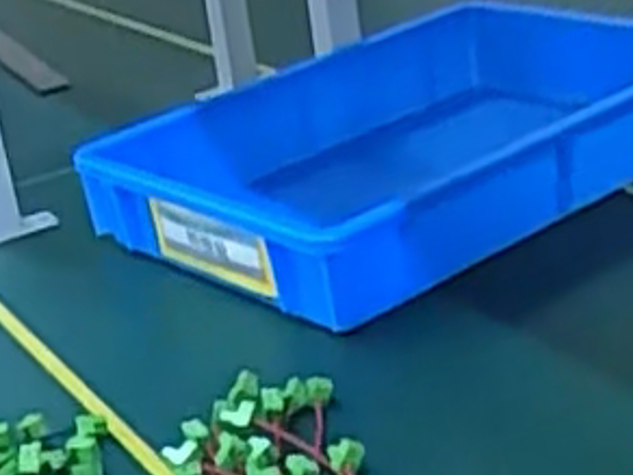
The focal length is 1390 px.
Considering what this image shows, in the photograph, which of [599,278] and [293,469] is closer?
[293,469]

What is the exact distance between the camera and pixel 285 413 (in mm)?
752

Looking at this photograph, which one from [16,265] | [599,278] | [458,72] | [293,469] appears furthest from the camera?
[458,72]

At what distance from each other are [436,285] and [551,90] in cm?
31.0

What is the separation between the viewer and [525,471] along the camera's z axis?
72.5cm

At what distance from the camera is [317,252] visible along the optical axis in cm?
80.5

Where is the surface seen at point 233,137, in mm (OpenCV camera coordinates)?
(-66, -79, 1100)

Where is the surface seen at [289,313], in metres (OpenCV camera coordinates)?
(-0.017, 0.047, 0.859)

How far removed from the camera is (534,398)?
2.527 feet

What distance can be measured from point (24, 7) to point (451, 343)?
3.334ft

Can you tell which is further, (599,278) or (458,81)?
(458,81)

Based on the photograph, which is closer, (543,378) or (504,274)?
(543,378)

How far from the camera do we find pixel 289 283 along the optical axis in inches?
32.77

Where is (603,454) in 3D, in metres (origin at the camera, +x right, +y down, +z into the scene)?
(0.143, 0.108, 0.710)

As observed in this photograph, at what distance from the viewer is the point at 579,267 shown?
87.8 cm

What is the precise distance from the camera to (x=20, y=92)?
143.9 cm

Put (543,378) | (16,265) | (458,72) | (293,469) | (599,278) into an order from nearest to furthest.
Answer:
(293,469) → (543,378) → (599,278) → (16,265) → (458,72)

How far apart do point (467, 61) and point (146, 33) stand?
474 millimetres

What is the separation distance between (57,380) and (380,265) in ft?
0.656

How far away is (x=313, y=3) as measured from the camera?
1826 mm

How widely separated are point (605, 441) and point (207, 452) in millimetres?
201

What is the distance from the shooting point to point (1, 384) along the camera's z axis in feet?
2.531

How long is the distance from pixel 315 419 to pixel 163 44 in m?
0.802
